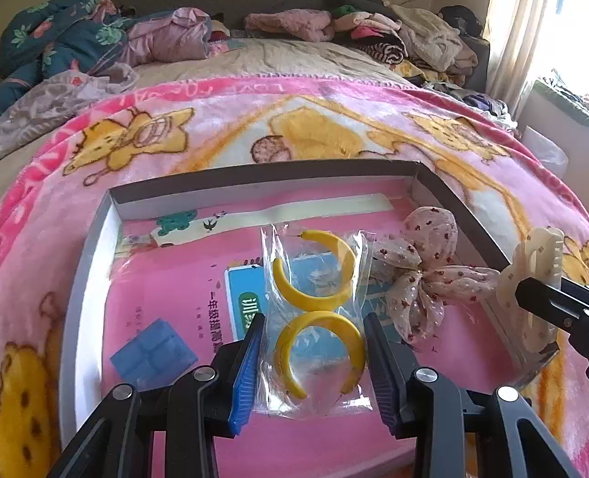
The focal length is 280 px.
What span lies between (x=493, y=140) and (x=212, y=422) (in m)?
0.670

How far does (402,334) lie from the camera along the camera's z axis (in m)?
0.148

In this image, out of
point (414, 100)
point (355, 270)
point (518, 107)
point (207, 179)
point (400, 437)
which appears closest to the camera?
point (400, 437)

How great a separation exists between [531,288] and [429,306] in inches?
2.63

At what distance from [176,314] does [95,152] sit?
316 millimetres

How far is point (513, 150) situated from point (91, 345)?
0.705 m

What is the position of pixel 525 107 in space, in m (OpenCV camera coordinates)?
(1.371, -0.831, 1.131)

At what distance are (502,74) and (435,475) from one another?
1.941 metres

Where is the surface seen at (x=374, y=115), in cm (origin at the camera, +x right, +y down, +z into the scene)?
(14.0, -22.6, 46.0)

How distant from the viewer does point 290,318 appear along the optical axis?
0.107m

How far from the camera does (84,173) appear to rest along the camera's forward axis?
284 millimetres

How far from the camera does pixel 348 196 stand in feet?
0.872

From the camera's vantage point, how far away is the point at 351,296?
4.31 inches

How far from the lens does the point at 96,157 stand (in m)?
0.310

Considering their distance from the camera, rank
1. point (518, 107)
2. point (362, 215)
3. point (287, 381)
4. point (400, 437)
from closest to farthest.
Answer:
point (400, 437)
point (287, 381)
point (362, 215)
point (518, 107)

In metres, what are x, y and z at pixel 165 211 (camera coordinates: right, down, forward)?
(-0.115, -0.025, 0.231)

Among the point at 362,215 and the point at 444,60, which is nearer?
the point at 362,215

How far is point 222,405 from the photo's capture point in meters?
0.066

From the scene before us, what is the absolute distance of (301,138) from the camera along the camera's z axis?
35.3 centimetres

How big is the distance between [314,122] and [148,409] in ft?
1.350

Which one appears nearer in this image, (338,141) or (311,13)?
(338,141)

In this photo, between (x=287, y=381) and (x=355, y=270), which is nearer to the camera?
(x=287, y=381)

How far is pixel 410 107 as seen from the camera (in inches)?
21.28
